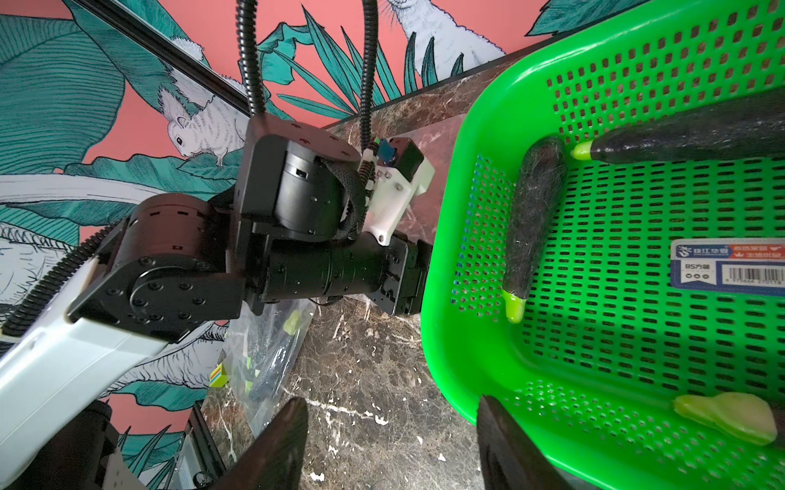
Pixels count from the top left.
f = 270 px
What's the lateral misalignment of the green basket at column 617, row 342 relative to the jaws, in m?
0.173 meters to the right.
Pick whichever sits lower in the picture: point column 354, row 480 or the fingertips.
Point column 354, row 480 is lower in the picture.
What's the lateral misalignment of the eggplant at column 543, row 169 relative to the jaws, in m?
0.137 meters to the right.
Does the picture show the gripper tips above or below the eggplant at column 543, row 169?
The gripper tips appear below the eggplant at column 543, row 169 in the picture.
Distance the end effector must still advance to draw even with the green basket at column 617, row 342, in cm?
Around 9.7 centimeters to go.
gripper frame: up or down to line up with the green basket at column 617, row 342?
Move down.
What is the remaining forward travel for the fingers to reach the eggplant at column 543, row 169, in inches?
Estimated 7.5 inches.
